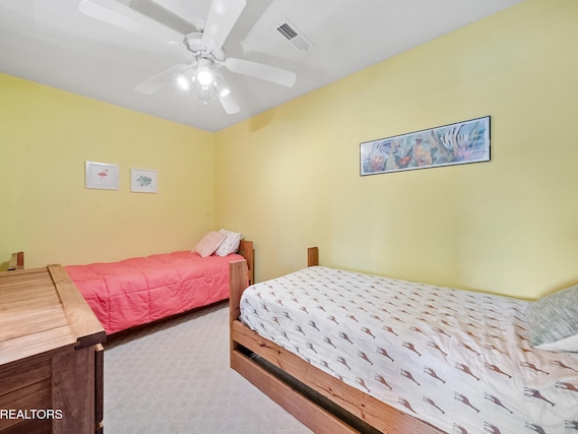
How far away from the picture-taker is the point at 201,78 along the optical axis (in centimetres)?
163

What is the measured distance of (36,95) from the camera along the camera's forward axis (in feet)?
7.75

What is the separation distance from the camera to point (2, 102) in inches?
87.2

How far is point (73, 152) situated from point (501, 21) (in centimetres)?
395

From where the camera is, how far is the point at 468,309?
4.09 feet

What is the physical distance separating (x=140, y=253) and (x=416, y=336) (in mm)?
3253

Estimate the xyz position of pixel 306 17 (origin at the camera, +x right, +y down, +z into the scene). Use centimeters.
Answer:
(12, -130, 148)

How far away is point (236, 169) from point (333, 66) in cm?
190

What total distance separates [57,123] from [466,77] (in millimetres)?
3791

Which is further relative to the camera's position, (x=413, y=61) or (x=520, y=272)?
(x=413, y=61)

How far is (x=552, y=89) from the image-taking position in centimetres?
130

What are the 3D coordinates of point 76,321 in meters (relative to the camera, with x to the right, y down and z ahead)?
(-0.73, 0.36, 0.81)

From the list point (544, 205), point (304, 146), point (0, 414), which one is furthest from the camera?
point (304, 146)

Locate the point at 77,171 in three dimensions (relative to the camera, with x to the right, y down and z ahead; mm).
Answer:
(-2336, -508, 2611)

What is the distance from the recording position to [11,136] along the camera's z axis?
7.45ft

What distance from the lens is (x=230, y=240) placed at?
10.3 ft

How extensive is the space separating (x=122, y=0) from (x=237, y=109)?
2.91 ft

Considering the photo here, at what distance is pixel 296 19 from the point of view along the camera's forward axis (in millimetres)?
1495

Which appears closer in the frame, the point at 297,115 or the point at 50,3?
the point at 50,3

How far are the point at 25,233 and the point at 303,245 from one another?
2781 millimetres

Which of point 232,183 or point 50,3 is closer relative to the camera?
point 50,3

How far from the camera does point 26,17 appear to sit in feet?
5.10

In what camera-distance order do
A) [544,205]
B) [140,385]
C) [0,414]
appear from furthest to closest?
[140,385]
[544,205]
[0,414]
